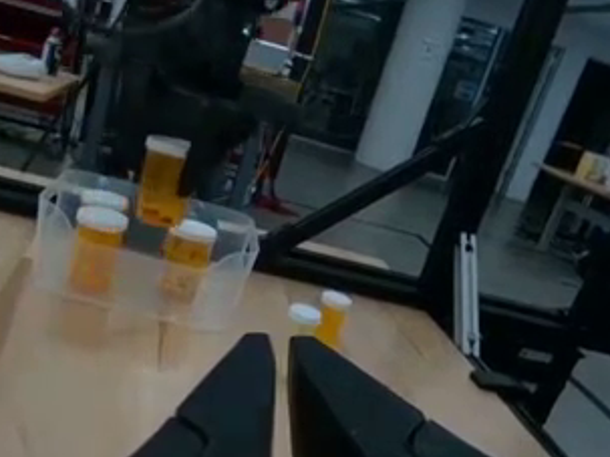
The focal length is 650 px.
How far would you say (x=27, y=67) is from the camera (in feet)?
7.501

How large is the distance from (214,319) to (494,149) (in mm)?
410

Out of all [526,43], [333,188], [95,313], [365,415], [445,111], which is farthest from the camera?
[445,111]

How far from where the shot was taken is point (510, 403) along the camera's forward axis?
0.643m

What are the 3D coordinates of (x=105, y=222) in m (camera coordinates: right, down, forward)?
(-0.171, -0.005, 0.544)

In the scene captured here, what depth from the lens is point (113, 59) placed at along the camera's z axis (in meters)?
0.488

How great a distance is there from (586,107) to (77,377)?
5504mm

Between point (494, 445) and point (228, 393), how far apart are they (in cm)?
51.7

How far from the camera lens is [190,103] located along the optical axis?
485 millimetres

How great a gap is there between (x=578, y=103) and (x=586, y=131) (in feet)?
0.740

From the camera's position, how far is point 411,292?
0.842 meters

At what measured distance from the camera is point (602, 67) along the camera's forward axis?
5.300 metres

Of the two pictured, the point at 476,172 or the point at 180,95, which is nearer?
the point at 180,95

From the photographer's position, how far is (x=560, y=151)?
5.328 metres

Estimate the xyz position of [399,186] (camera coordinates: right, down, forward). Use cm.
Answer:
(11.0, -5.0, 80.5)

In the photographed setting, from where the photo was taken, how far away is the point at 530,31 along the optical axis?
0.772 m

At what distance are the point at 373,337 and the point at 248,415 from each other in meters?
0.635

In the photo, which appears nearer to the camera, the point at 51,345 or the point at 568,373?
the point at 51,345

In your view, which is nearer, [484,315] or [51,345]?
[51,345]

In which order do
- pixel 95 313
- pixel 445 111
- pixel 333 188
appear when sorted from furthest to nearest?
1. pixel 445 111
2. pixel 333 188
3. pixel 95 313

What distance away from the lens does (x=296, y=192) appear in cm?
382.7

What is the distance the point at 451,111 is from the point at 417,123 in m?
0.284

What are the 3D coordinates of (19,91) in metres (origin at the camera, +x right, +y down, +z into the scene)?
(-0.888, -0.426, 1.953)
